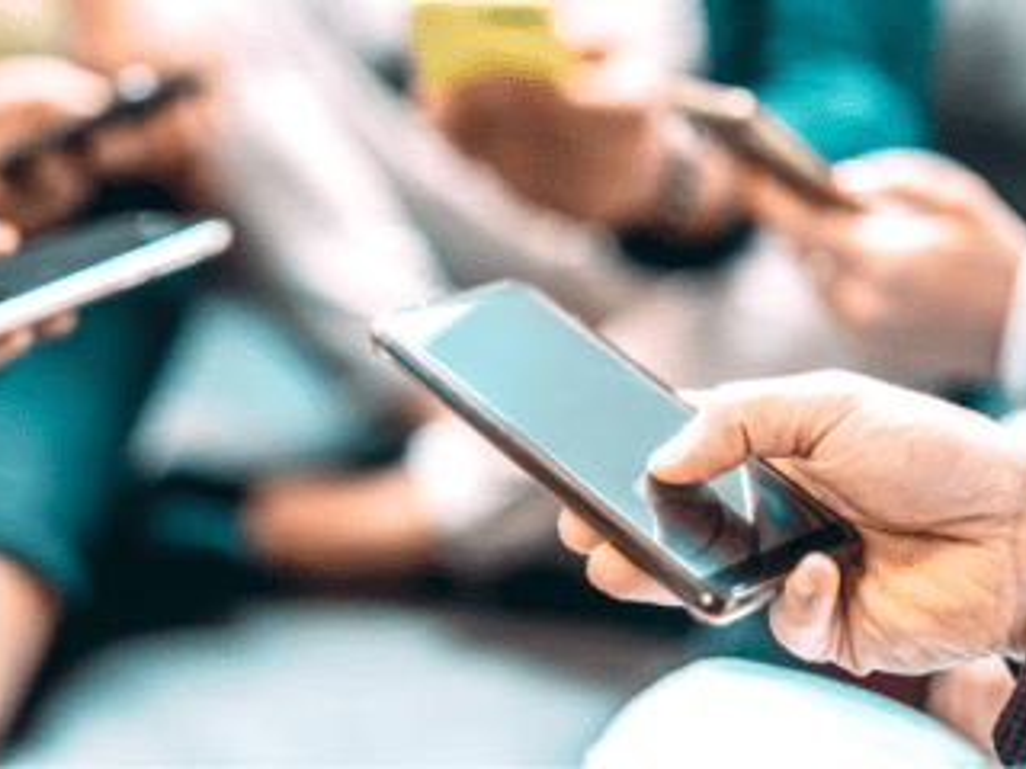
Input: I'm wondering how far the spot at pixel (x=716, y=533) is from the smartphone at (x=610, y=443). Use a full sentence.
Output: The segment joining the smartphone at (x=610, y=443) and the spot at pixel (x=716, y=533) has a length of 3.5cm.
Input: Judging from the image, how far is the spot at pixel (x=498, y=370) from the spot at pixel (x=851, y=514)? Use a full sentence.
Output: Between the spot at pixel (x=498, y=370) and the spot at pixel (x=851, y=514), the distance is 10.1cm.
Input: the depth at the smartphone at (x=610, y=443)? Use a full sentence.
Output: The smartphone at (x=610, y=443) lies at roughly 33.1cm from the camera.
